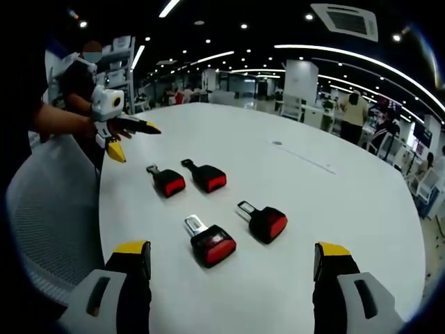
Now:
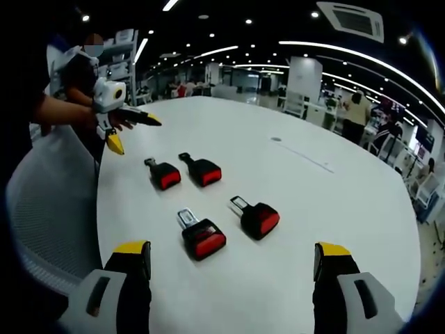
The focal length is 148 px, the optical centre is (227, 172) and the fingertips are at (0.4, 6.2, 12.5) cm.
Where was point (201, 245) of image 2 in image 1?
[211, 252]
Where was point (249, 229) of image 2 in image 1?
[258, 233]
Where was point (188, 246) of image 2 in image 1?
[198, 254]
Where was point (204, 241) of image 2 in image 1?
[214, 247]
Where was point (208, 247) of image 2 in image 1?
[219, 253]
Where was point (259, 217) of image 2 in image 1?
[268, 221]
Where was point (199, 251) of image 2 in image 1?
[209, 258]
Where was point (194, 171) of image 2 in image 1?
[198, 177]
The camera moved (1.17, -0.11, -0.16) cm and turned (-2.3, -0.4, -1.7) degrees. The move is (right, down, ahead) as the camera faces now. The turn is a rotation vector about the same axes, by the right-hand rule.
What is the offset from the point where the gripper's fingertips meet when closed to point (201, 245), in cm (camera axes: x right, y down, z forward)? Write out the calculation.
Same point in image 1: (211, 252)
Lens distortion: too large to triangulate
Estimated depth ≈ 17.2 cm
Right of the camera ≈ -3.3 cm
Down from the camera ≈ 9.4 cm
From the fingertips = (right, down, depth) − fingertips = (-3.3, 9.4, 17.2) − (0.4, 6.2, 12.5) = (-3.7, 3.2, 4.7) cm
Between the fingers? no
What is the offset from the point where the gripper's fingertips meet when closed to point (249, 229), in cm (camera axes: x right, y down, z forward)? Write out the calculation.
Same point in image 1: (258, 233)
Lens distortion: small
Without the rotation = (258, 233) rotated by (2.3, 0.4, 1.7) degrees = (257, 227)
Disparity in x = 257 − 249 = 8 px, too small to triangulate
Estimated depth ≈ 21.6 cm
Right of the camera ≈ 3.5 cm
Down from the camera ≈ 8.8 cm
From the fingertips = (right, down, depth) − fingertips = (3.5, 8.8, 21.6) − (0.4, 6.2, 12.5) = (3.1, 2.6, 9.1) cm
Between the fingers? no
